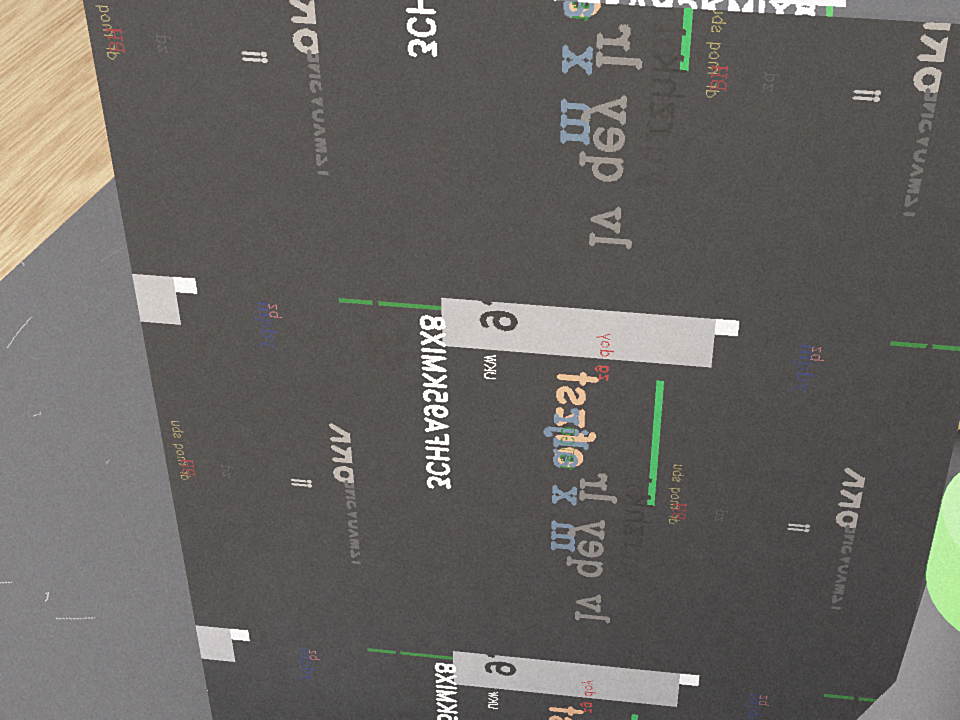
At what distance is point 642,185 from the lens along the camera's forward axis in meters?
0.379

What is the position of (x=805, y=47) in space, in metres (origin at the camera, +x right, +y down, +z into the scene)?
(0.065, -0.063, 0.352)

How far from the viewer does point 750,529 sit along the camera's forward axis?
17.48 inches

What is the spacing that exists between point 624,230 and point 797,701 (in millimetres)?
167

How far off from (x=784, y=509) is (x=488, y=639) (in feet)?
0.318

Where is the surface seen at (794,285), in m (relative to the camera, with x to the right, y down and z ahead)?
(0.070, -0.017, 0.391)

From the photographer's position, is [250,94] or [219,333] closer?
[250,94]

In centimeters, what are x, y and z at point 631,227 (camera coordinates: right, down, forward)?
(3.3, -2.9, 38.7)

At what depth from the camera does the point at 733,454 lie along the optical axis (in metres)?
0.428

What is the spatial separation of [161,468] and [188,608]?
0.068 m

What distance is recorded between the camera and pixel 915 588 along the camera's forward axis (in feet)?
1.476

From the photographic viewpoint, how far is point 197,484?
1.512 feet

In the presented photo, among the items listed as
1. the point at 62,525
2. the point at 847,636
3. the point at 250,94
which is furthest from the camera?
the point at 62,525

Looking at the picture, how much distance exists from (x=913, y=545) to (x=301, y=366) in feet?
0.522

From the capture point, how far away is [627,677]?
489 mm

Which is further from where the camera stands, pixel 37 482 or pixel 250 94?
pixel 37 482

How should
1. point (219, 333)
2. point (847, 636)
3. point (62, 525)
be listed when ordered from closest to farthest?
point (219, 333) < point (847, 636) < point (62, 525)

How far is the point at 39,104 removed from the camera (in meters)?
2.552

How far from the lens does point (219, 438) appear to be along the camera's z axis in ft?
1.471

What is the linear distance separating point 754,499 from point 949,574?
0.145 m

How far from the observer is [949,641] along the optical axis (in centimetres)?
30.0

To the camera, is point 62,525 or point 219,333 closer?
point 219,333
